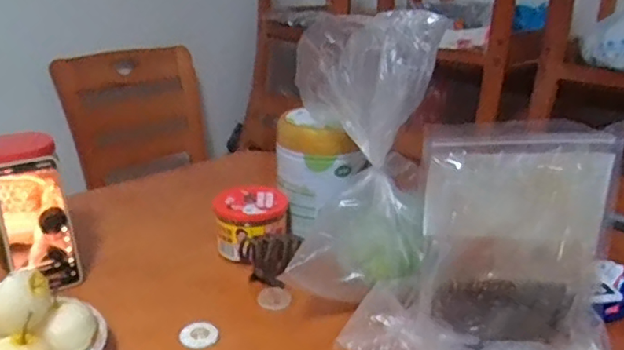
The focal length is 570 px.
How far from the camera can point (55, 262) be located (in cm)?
68.2

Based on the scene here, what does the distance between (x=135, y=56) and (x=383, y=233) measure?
115.0cm

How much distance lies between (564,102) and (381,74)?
86.3 centimetres

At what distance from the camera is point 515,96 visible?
4.449 ft

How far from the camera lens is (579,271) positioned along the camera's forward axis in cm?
55.9

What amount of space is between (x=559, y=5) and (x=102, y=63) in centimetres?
114.8

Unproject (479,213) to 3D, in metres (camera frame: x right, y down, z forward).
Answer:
(0.167, 0.039, 0.568)

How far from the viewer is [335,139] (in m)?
0.737

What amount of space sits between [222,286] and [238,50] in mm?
1441

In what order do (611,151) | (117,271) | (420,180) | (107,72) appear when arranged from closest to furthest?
1. (611,151)
2. (420,180)
3. (117,271)
4. (107,72)

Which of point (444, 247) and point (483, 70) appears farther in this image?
point (483, 70)

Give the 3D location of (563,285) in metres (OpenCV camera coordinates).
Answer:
(0.246, 0.108, 0.558)

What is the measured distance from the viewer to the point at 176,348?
59.0 centimetres

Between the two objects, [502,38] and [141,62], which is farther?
[141,62]

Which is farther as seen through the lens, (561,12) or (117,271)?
(561,12)

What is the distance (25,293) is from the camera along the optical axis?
51.1 cm

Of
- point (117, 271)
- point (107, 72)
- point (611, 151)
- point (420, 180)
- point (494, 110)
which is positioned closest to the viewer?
point (611, 151)

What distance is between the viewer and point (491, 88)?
4.438ft

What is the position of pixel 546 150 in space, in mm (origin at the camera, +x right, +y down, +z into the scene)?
(223, -23, 543)

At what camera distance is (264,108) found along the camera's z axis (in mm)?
1733

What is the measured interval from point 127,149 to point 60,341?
1.148 metres

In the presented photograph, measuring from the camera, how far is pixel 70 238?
0.690 metres

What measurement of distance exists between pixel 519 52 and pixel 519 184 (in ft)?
2.794
